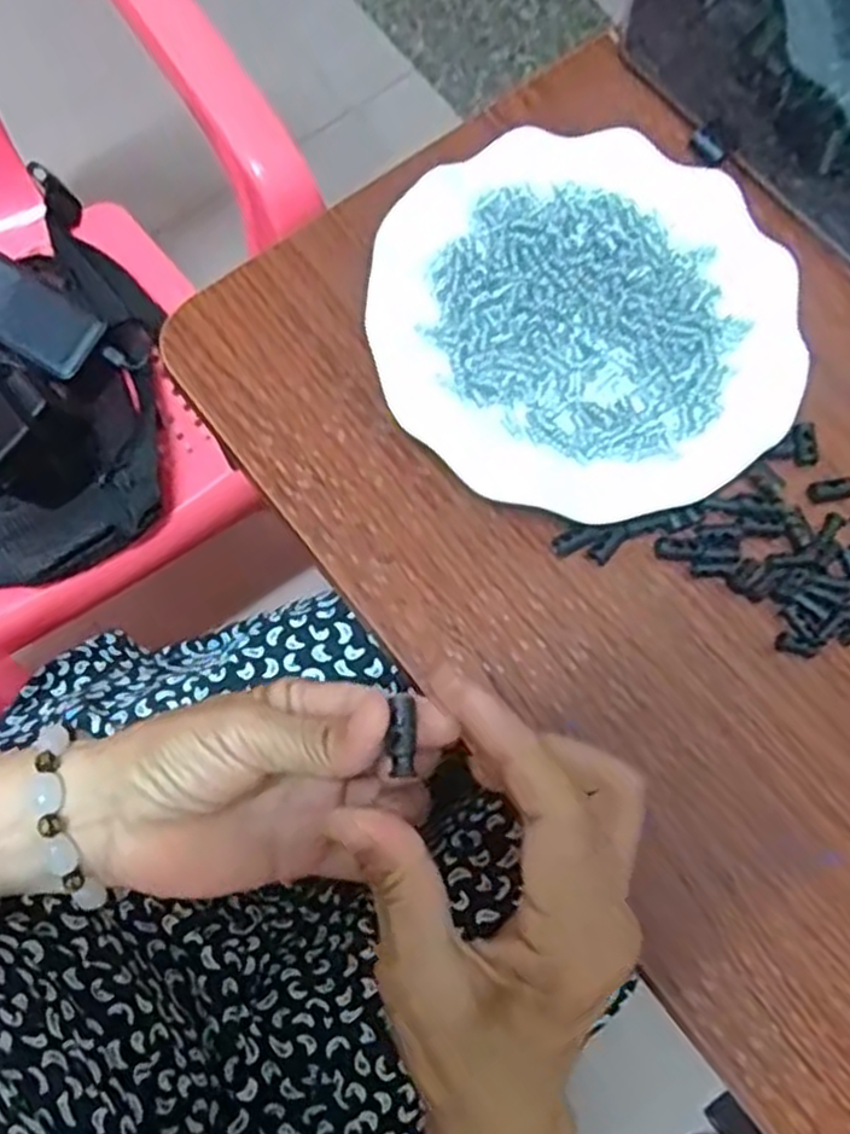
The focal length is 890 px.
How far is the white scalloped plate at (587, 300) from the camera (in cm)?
40.0
